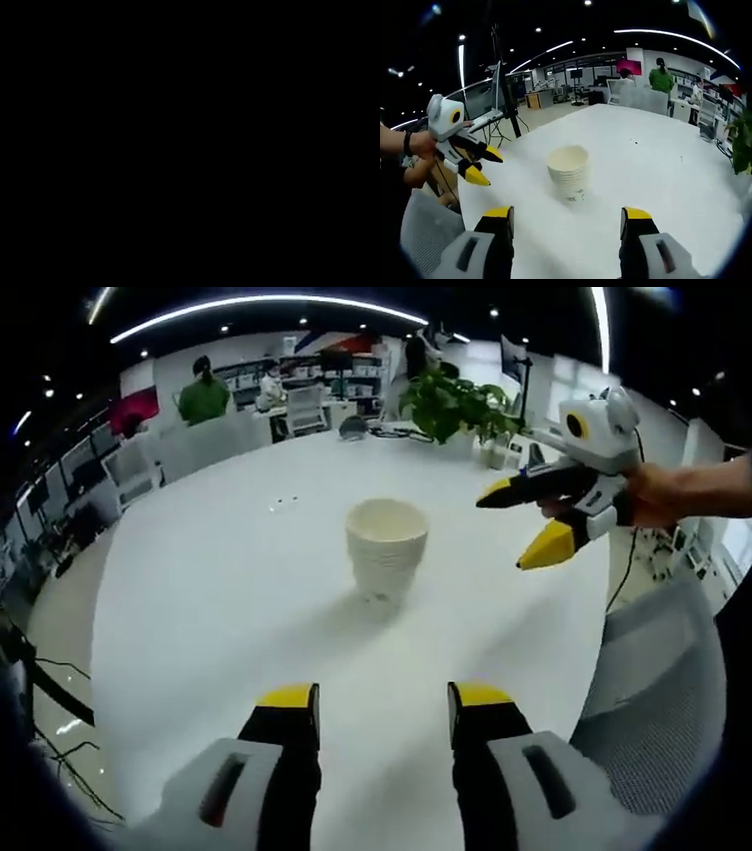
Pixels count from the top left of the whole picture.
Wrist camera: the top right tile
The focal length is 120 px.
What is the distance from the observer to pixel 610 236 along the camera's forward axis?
0.168m

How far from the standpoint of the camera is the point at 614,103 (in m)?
1.626

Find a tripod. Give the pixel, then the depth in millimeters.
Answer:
(504, 93), 533 millimeters

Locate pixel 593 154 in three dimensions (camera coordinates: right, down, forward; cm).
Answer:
(8.9, 2.3, 39.9)

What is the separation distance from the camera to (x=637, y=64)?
5.998 ft

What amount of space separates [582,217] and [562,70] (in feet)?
19.437

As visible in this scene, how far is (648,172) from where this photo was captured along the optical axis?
0.935 ft

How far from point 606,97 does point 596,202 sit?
146.56 inches

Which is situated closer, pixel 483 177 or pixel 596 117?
pixel 483 177

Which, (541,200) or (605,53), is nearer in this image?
(541,200)

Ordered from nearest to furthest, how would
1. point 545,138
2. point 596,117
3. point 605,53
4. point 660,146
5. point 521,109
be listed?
point 660,146 → point 545,138 → point 596,117 → point 605,53 → point 521,109

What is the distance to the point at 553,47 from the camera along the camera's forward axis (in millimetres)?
3268

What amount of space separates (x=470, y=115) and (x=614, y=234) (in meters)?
6.272

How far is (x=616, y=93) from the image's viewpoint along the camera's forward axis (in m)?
1.534

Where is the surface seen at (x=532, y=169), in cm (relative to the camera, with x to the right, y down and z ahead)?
(-10.4, 6.9, 36.6)

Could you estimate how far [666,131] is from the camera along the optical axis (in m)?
0.486

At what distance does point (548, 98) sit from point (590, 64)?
2.326 metres

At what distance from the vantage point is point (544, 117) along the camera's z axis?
3307 mm
